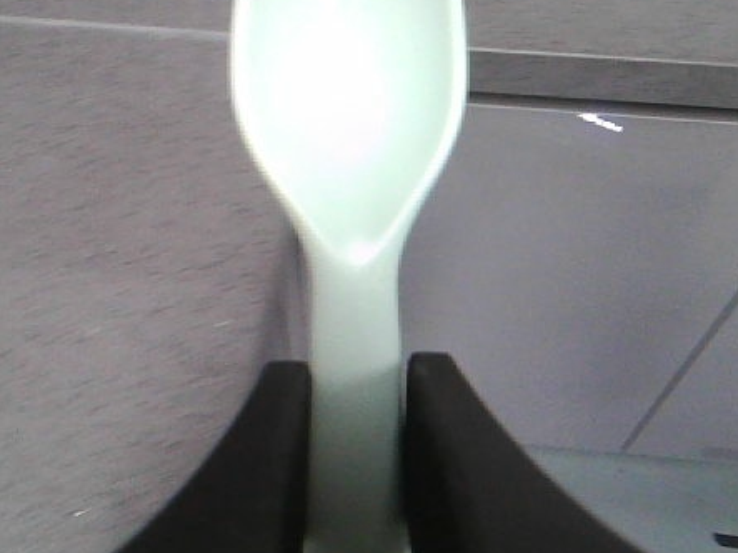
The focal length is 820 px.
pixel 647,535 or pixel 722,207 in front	pixel 722,207
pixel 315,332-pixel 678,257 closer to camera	pixel 315,332
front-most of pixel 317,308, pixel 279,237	pixel 317,308
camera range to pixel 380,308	4.7 inches
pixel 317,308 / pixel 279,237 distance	14.9 inches
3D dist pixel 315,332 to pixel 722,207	26.5 inches
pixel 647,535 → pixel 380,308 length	48.1 inches
